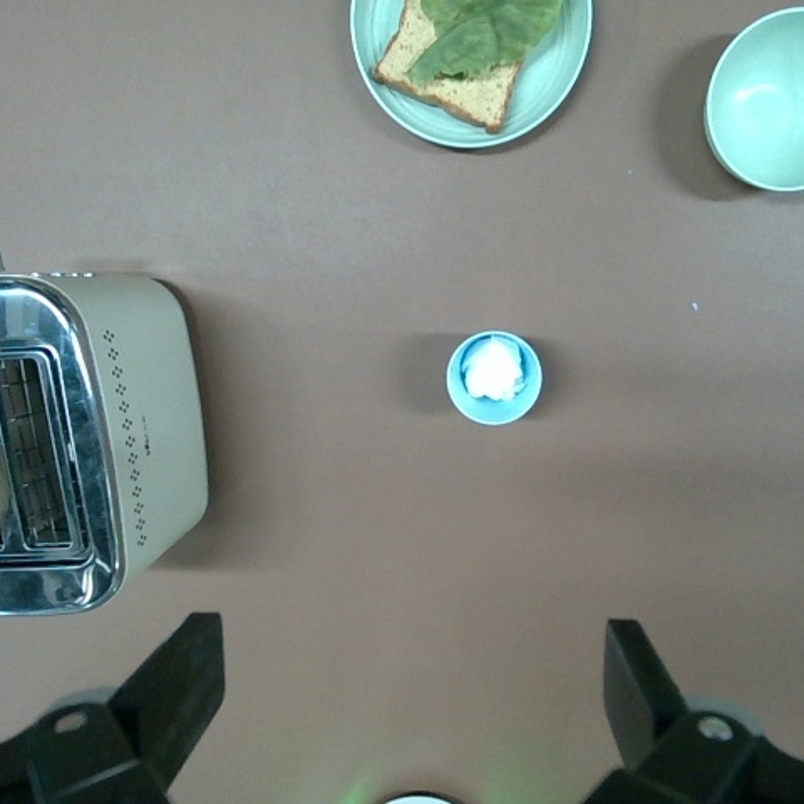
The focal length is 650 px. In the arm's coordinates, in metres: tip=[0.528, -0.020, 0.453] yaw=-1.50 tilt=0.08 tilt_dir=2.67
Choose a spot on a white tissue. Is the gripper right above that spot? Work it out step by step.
White tissue: pixel (493, 376)
Going straight down, the gripper lands at: (464, 405)
Error right in the picture ~ 0.026 m
Error up in the picture ~ 0.024 m
Picture right, in the arm's axes = (cos(yaw), sin(yaw)) = (cos(-1.50), sin(-1.50)) = (0.071, -0.997)
Picture up, in the arm's axes = (-sin(yaw), cos(yaw)) = (0.997, 0.071)
Move = error right * picture right + error up * picture up = 0.026 * (0.071, -0.997) + 0.024 * (0.997, 0.071) = (0.026, -0.024) m
New position = tip + move = (0.528, -0.020) + (0.026, -0.024) = (0.554, -0.044) m
Length of the move = sqrt(0.026**2 + (-0.024)**2) = 0.035 m
Lined up (within 0.02 m)? 0.035 >= 0.02, so no
